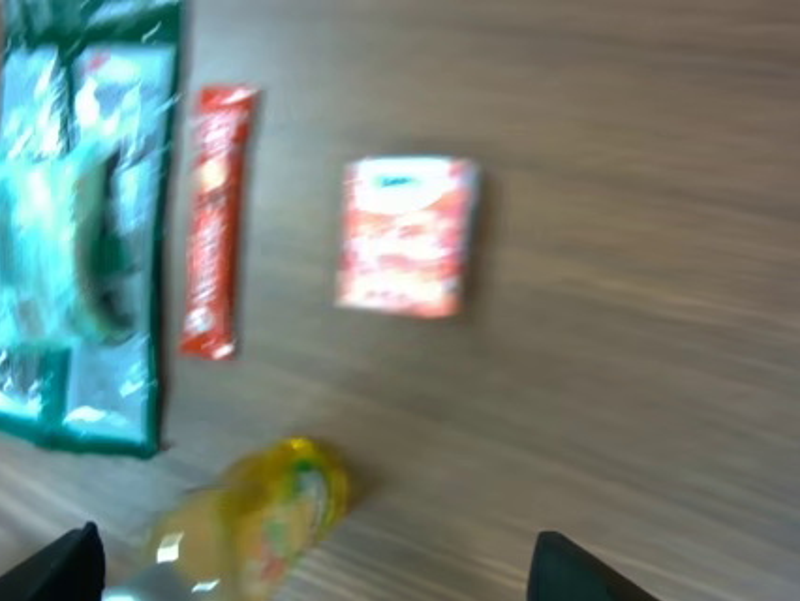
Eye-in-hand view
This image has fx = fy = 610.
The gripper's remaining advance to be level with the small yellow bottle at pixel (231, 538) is 11.5 centimetres.
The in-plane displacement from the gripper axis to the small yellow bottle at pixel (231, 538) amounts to 3.4 centimetres left and 10.3 centimetres down.
